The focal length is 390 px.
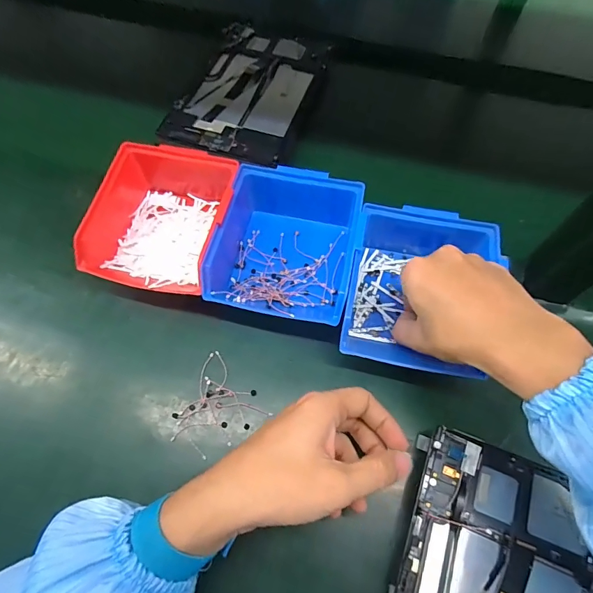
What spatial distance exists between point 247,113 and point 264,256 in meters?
0.199

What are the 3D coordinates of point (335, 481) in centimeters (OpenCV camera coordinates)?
(2.3, 10.8, 22.9)

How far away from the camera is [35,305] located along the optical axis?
0.377 meters

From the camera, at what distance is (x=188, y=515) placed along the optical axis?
0.717 feet

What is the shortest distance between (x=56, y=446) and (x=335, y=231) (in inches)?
12.53

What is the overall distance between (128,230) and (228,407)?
21.0 cm

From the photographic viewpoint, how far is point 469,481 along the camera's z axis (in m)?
0.289

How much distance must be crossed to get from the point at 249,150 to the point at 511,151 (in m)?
0.545

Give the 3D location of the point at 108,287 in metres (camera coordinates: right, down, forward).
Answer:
(-0.183, -0.008, 0.381)

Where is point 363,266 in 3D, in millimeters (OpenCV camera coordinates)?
(67, -30, 392)

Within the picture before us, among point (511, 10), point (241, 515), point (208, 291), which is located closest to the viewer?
point (241, 515)

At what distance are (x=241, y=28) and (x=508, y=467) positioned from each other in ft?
2.035

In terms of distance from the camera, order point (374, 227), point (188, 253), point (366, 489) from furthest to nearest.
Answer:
point (374, 227) → point (188, 253) → point (366, 489)

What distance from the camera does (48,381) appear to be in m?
0.343

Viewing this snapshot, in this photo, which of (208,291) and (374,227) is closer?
(208,291)

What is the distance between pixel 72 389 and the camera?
345mm

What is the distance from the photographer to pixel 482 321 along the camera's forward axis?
253 mm

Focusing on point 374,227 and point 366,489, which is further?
point 374,227

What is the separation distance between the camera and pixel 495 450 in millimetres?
301

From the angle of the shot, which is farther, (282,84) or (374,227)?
(282,84)

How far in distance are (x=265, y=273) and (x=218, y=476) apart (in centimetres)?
20.6

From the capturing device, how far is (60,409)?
0.338 m

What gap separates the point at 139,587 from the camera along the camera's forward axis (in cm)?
21.5
